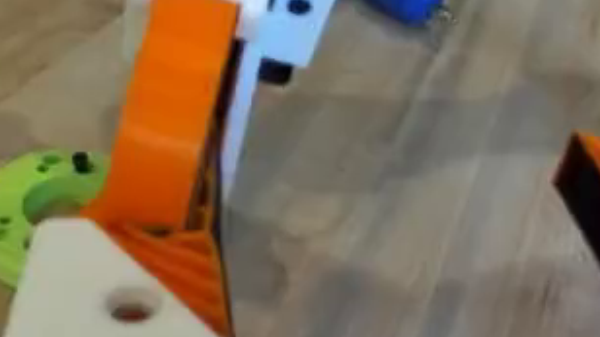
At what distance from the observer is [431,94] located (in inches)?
20.21

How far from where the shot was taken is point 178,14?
0.155 m

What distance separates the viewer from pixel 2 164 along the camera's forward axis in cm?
39.3

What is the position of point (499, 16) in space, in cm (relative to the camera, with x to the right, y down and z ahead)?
(16.9, -13.0, 61.7)

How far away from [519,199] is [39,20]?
354 millimetres

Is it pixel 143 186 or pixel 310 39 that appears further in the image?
pixel 310 39

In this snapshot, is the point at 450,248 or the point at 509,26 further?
the point at 509,26

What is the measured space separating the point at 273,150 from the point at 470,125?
142 mm

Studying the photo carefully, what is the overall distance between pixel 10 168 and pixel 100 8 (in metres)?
0.207

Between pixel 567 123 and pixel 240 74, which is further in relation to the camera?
pixel 567 123

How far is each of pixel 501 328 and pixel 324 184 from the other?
0.123 m

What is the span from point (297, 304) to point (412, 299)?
0.199 feet

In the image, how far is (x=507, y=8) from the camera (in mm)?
629

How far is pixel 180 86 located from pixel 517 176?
350 mm

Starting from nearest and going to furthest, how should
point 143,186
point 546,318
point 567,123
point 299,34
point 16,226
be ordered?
point 143,186 < point 299,34 < point 16,226 < point 546,318 < point 567,123

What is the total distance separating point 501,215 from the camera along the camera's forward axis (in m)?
0.432

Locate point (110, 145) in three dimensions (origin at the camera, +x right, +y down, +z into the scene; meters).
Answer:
(-0.114, -0.014, 0.418)

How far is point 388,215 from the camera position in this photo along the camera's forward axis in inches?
16.36

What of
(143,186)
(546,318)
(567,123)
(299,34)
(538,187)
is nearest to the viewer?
(143,186)

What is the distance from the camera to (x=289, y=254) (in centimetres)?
38.1

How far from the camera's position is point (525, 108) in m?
0.519

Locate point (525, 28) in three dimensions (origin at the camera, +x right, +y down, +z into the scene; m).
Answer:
(0.186, -0.118, 0.606)

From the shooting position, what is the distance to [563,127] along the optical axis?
1.668ft
